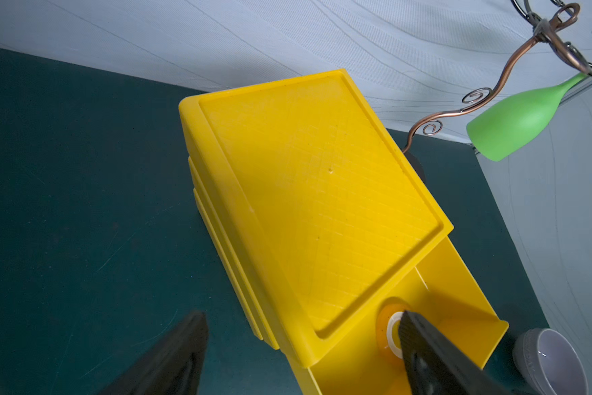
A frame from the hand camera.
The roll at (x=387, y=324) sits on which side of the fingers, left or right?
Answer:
Right.
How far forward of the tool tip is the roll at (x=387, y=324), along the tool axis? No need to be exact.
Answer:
3 inches.
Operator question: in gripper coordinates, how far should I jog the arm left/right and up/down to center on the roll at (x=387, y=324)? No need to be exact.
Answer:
Right 3 inches / down 5 inches.
